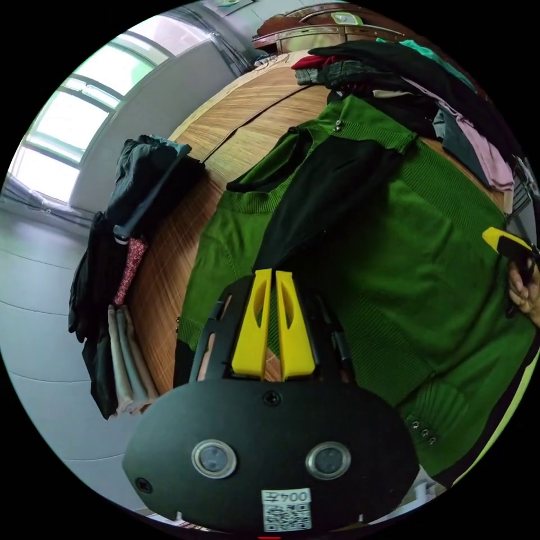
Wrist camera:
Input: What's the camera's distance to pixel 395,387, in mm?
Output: 155 mm.
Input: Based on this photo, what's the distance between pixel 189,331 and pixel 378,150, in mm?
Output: 545 mm.
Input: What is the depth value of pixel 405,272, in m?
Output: 0.181 m.
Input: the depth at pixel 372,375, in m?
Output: 0.174 m.
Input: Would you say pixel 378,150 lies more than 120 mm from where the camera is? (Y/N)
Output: Y.
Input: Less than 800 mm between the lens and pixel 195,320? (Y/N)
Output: Y.
